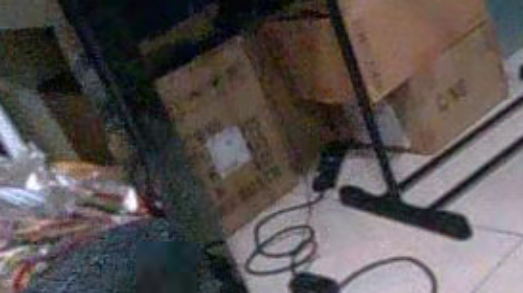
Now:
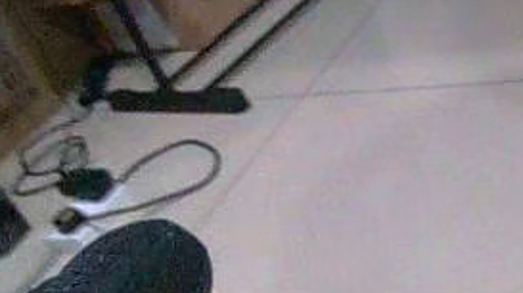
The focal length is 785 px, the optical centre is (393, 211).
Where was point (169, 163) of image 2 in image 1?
[388, 279]
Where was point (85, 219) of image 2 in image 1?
out of view
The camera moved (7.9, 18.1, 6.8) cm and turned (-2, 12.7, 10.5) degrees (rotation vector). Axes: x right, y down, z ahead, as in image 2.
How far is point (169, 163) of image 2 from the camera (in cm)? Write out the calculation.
Same point in image 1: (388, 279)
Lens distortion: small
With the camera's turn undone = (388, 279) rotated by (2, -12.7, -10.5) degrees = (222, 269)
Shift in y = 269 − 163 = 106 px
Pixels from centre = 269 − 211 = 58 px
Depth = (focal length × move down − pixels from centre × move ahead) / shift = (785 × 18.1 − 58 × 6.8) / 106 = (14208.5 − 394.4) / 106 = 13814.1 / 106 = 130.3 cm
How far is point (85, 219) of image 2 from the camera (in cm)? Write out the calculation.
Same point in image 1: out of view, so can't triangulate
Estimated depth ≈ 118.3 cm
